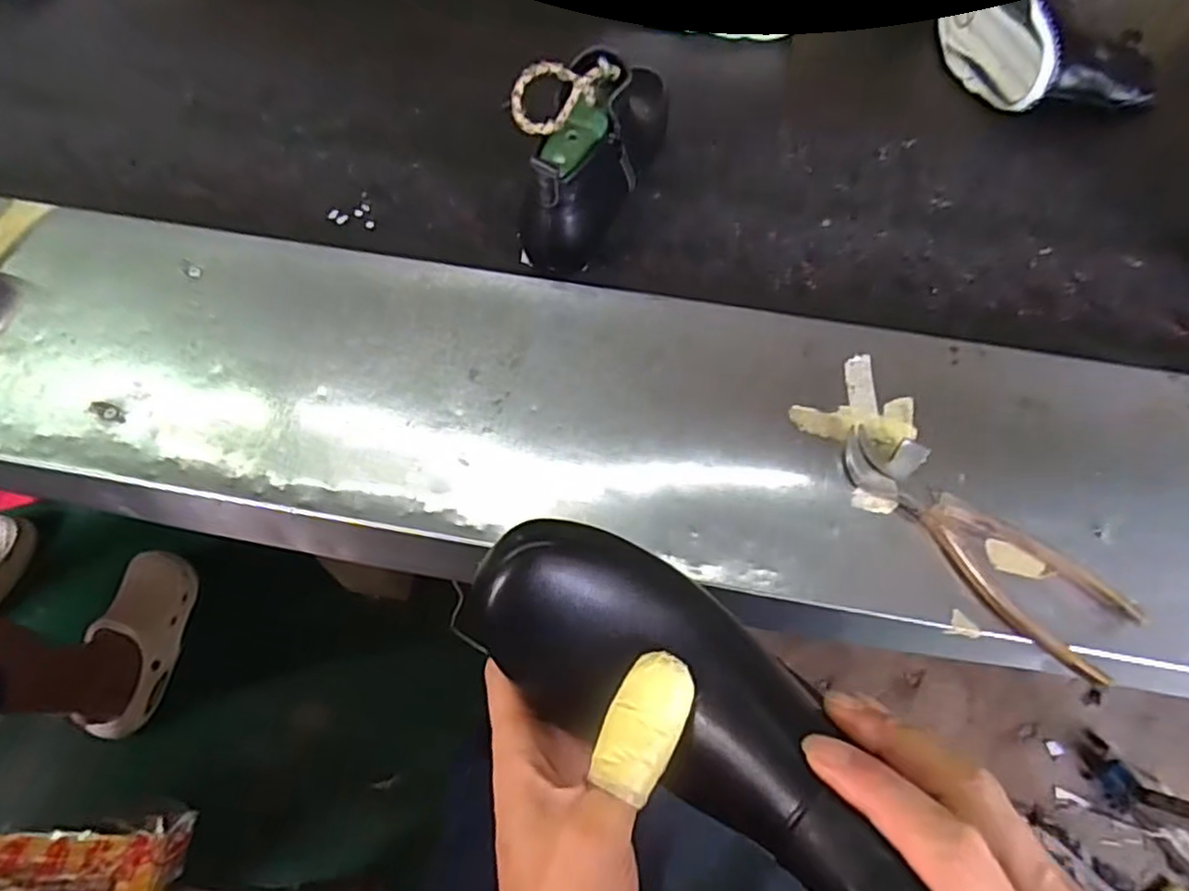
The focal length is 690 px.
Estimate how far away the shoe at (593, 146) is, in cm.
56.8
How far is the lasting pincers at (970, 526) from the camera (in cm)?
42.4
